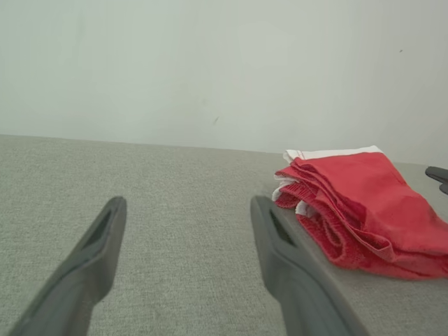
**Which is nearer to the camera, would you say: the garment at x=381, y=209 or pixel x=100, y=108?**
That would be the garment at x=381, y=209.

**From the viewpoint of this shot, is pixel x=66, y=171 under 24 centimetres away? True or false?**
false

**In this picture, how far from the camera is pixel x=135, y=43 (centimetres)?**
Looks like 51.2 centimetres.

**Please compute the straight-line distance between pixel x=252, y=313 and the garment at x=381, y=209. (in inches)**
approx 5.8 inches

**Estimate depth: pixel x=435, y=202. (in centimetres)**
Maybe 45.7 centimetres.

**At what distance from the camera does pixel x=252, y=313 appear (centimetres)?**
Roughly 21.2 centimetres.

